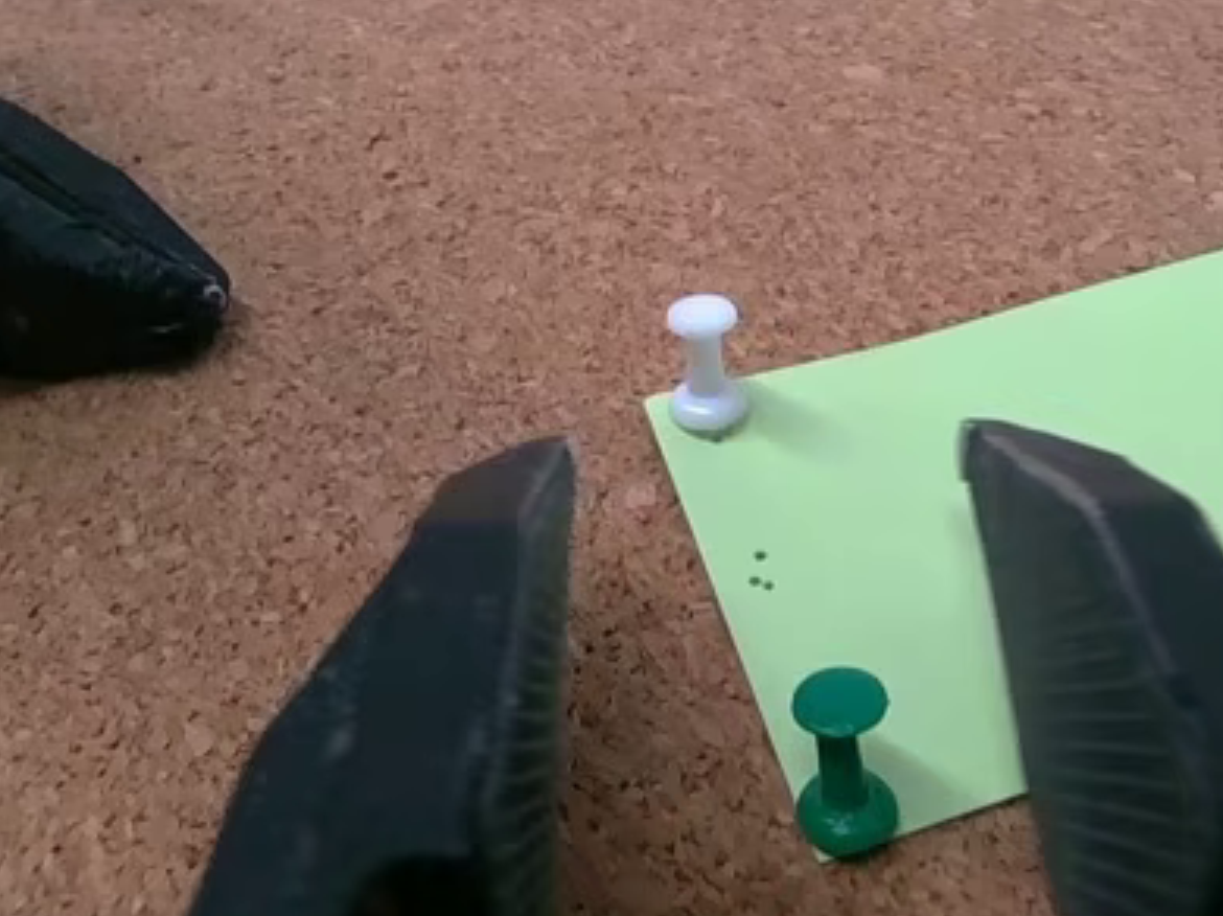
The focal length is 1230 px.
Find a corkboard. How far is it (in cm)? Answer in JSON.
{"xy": [600, 45], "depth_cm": 19.2}
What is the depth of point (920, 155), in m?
0.165
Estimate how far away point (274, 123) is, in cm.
17.8
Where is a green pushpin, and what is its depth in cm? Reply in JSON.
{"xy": [845, 810], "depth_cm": 9.4}
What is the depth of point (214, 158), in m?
0.172
